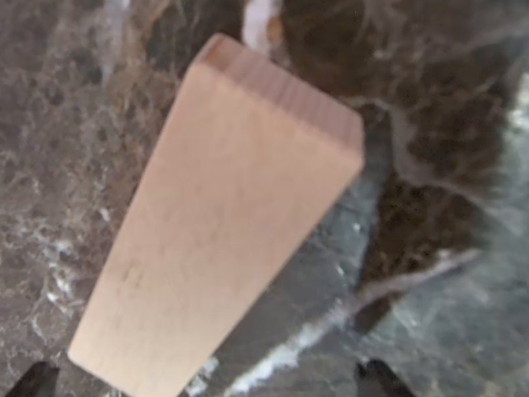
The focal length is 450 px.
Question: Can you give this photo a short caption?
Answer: Wooden block on dark marble

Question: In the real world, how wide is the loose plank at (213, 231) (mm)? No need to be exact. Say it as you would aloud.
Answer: Twenty-eight millimetres

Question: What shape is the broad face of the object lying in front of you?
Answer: A tapered quadrilateral

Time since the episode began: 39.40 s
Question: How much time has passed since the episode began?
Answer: 39.40 s have passed since the episode began.

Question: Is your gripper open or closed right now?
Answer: Open

